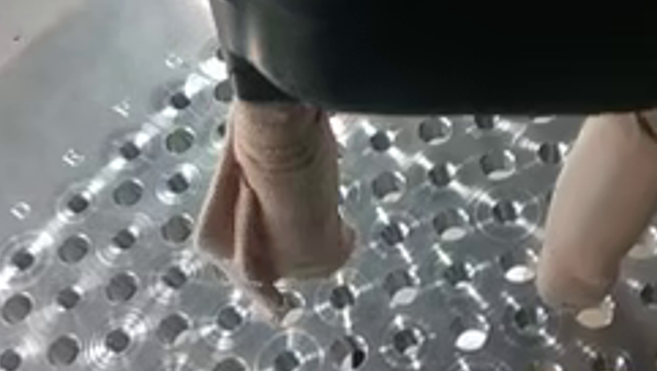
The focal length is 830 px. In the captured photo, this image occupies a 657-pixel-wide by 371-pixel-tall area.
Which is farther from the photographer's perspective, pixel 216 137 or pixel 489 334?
pixel 216 137

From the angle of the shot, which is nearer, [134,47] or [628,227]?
[628,227]

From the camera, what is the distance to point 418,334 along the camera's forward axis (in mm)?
189

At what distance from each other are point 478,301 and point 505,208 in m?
0.03

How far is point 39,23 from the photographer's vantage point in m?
0.28

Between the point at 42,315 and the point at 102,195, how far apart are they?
3.6cm

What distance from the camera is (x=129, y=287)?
21.6cm

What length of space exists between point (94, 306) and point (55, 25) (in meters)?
0.10

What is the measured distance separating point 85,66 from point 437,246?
12.9cm

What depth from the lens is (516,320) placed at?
185 millimetres

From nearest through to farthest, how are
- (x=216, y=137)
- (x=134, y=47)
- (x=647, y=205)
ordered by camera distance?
(x=647, y=205) → (x=216, y=137) → (x=134, y=47)

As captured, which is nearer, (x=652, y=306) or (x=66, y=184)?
(x=652, y=306)

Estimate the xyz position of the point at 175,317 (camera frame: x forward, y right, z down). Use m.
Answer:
(0.208, -0.037, 0.033)

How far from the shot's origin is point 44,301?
22.1 centimetres

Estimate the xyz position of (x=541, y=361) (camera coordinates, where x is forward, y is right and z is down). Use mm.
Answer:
(179, 47, 39)

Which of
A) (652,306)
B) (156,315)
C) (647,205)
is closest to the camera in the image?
(647,205)

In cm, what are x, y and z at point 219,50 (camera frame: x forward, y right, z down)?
(25.1, -3.2, -4.0)

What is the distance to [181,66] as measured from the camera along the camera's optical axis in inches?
9.91

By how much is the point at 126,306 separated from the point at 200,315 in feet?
0.07

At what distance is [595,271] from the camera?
14.6 cm

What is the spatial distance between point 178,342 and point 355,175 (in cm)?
6.0

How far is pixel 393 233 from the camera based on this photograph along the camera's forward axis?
0.671 ft

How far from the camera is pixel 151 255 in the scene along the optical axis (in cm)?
22.0
